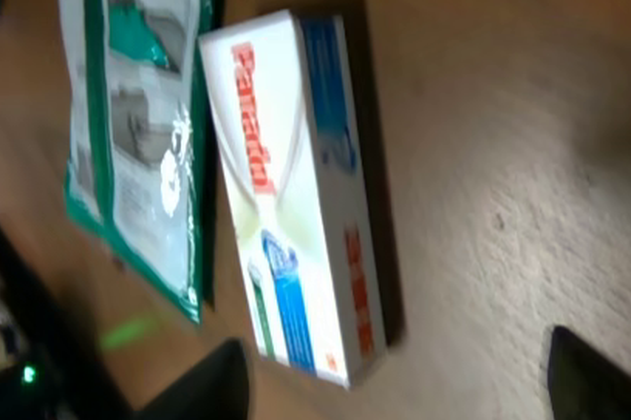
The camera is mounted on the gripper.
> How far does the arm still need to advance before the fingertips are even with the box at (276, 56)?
3 inches
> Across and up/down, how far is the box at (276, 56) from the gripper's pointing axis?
1 inch to the left, then 2 inches up
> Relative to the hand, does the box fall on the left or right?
Left
